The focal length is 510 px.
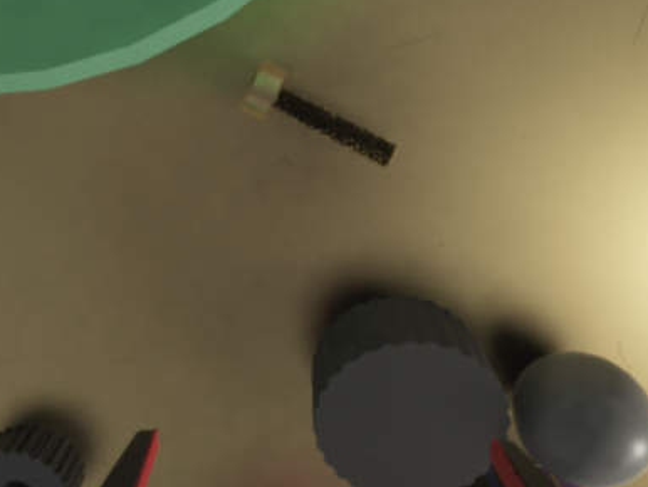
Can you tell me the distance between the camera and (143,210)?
164 mm

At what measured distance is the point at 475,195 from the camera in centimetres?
16.7

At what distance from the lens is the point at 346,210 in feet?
0.549

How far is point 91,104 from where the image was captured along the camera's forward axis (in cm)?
15.0

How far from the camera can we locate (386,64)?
0.151 m

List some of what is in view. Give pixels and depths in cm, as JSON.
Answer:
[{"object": "ball", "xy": [585, 420], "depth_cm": 15.7}, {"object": "bolt", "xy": [313, 116], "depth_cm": 14.5}, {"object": "gear", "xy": [32, 466], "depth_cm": 18.5}, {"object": "cap", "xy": [405, 400], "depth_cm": 16.1}]

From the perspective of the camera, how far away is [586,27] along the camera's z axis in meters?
0.150

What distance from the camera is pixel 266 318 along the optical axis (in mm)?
181

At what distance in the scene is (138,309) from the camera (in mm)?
178
